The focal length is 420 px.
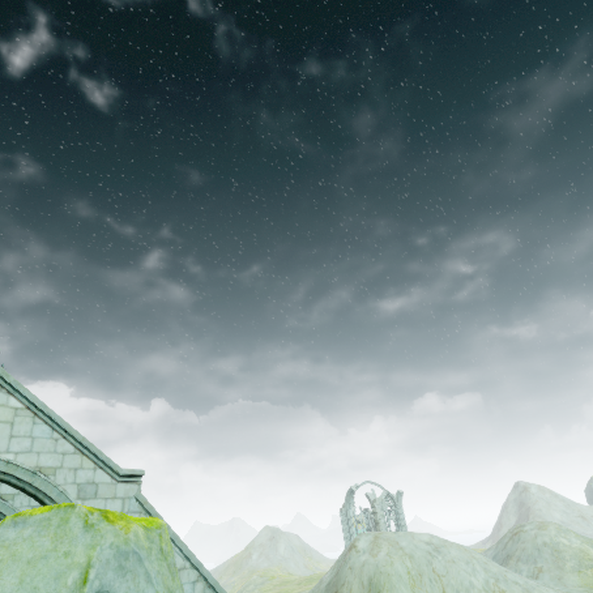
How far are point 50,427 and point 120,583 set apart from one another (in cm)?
712

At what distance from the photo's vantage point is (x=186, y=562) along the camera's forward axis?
11322mm

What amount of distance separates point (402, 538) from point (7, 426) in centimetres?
3458

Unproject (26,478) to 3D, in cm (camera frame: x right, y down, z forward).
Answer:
(-676, 459, 971)

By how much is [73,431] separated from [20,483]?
1.69 m

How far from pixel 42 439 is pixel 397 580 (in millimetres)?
30897

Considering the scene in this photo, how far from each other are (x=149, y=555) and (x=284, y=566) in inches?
3202

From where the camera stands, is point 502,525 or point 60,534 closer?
point 60,534

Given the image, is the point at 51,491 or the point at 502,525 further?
the point at 502,525

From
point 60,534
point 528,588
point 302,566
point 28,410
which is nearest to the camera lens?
point 60,534

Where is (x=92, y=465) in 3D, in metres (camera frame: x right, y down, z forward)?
(-5.66, 4.71, 10.85)

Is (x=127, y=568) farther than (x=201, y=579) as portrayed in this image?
No

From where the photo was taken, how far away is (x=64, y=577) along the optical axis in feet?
15.4

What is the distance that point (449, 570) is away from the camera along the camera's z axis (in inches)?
1258

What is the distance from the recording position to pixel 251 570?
71779mm

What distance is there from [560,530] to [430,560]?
1452cm

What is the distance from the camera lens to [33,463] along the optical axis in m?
9.95

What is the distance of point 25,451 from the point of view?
9954 millimetres

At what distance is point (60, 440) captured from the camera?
10.6m

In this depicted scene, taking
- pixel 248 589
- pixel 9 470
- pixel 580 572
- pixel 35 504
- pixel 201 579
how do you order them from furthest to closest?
pixel 248 589, pixel 580 572, pixel 35 504, pixel 201 579, pixel 9 470

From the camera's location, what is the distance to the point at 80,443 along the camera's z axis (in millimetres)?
10852

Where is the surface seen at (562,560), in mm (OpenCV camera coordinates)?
(22243, 22542, 35355)

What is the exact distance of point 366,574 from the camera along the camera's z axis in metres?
32.1
